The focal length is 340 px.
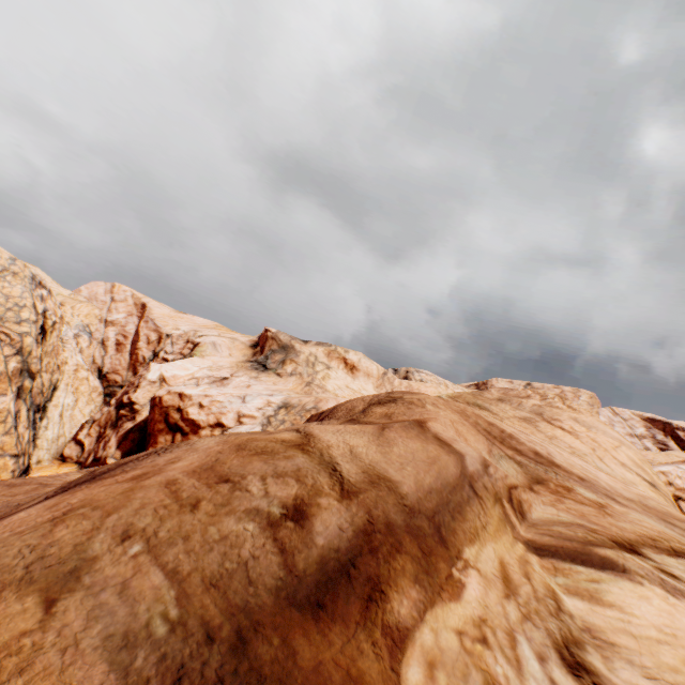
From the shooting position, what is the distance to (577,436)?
29.8ft

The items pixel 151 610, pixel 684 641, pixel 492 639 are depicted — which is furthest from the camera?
pixel 684 641

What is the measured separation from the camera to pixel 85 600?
85.8 inches

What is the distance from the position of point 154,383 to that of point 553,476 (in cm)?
3100

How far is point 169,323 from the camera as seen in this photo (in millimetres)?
39812

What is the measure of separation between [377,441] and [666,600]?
309cm

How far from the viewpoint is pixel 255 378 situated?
33.6 metres

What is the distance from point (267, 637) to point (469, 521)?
7.91ft

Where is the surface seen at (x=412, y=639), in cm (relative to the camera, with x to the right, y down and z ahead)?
(51, 217, 251)

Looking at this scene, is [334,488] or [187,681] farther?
[334,488]

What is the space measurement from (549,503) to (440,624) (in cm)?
320

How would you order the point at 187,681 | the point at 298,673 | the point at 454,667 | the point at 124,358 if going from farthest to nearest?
the point at 124,358, the point at 454,667, the point at 298,673, the point at 187,681

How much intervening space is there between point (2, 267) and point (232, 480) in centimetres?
3207

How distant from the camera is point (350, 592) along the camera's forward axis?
2.66 m

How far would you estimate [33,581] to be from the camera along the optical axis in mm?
2146

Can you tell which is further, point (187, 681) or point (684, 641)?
point (684, 641)

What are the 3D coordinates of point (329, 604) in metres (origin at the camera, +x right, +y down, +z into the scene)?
(-0.10, 1.98, 2.59)

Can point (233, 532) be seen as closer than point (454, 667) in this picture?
No

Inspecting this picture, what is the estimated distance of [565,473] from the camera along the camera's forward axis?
19.2 ft

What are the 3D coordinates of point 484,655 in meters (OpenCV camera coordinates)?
(1.05, 2.32, 2.54)

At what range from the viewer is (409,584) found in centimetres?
284

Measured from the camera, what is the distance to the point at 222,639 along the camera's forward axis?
2.13 metres

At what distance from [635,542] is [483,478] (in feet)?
5.98
